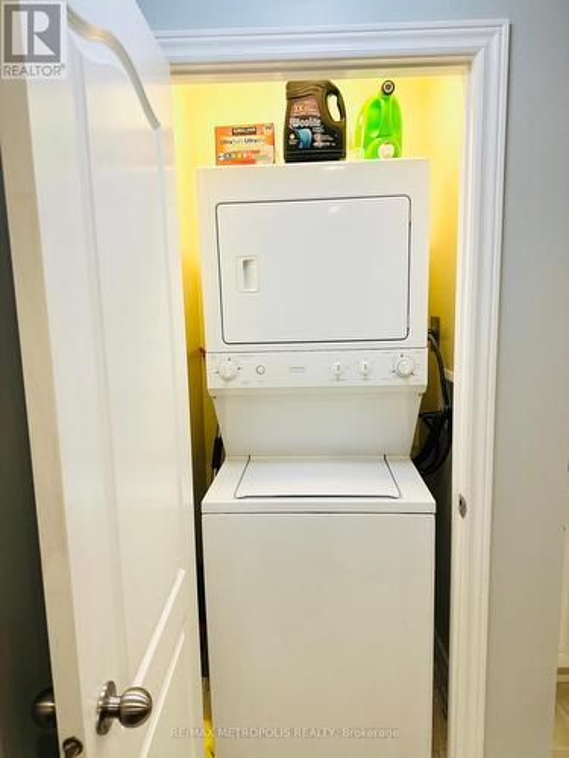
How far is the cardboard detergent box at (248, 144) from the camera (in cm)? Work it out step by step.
Edge pixels: (214, 144), (275, 144)
Actual size ~ 21.4 cm
Apparent size = 275 - 214 = 61 px
Focal length ~ 460 px
Distance from the camera = focal length * actual size / apparent size = 460 * 21.4 / 61 = 161.4 cm
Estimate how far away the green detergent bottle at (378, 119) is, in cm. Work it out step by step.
Edge pixels: (386, 79), (386, 158)
Actual size ~ 28.4 cm
Apparent size = 158 - 79 = 79 px
Distance from the camera = focal length * actual size / apparent size = 460 * 28.4 / 79 = 165.4 cm
